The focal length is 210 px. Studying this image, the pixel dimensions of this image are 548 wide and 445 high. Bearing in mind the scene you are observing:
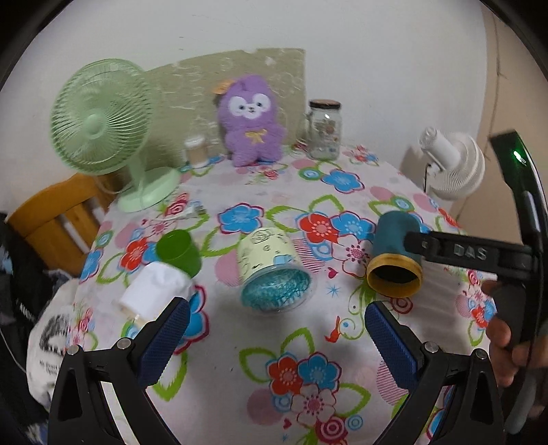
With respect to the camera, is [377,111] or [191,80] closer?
[191,80]

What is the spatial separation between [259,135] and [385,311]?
0.43 meters

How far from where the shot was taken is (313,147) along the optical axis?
1.483 feet

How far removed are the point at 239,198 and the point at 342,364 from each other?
1.016 feet

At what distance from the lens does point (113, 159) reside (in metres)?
0.27

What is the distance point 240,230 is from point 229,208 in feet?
0.19

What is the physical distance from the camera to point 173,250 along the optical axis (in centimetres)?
24.3

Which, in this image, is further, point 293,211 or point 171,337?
point 293,211

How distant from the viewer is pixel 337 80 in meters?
0.45

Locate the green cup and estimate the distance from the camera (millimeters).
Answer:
(179, 251), 244 millimeters

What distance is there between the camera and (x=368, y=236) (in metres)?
0.29

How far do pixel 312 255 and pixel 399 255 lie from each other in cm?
11.3

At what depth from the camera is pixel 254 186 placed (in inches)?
15.63

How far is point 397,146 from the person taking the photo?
65.8 centimetres

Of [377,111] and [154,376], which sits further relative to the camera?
[377,111]

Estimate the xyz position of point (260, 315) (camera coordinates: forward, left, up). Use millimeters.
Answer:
(217, 17, -82)

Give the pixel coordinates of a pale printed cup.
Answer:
[271, 270]

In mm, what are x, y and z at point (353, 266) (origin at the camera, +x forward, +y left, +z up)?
(254, -98, -35)

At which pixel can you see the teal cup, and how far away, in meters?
(396, 253), 0.191 meters

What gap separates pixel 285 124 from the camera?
0.52m
